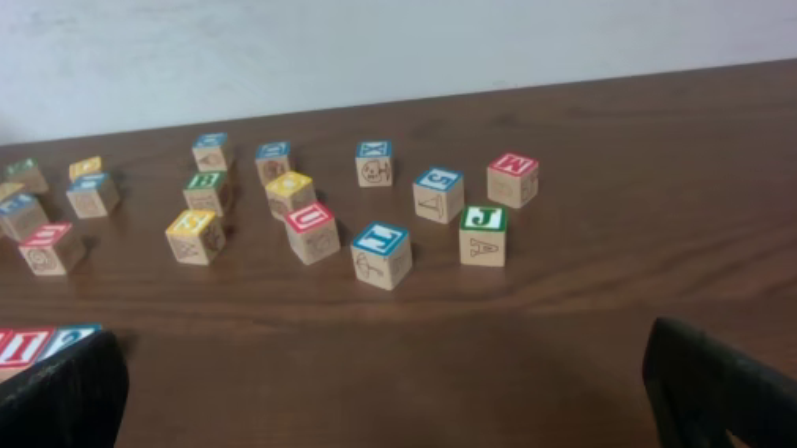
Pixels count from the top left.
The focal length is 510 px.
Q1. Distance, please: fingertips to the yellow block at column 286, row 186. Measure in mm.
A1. 332

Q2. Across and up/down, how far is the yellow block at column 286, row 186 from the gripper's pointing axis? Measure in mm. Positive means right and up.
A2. -73, -102

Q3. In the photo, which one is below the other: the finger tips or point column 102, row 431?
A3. point column 102, row 431

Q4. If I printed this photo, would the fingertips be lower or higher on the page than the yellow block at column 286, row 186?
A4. lower

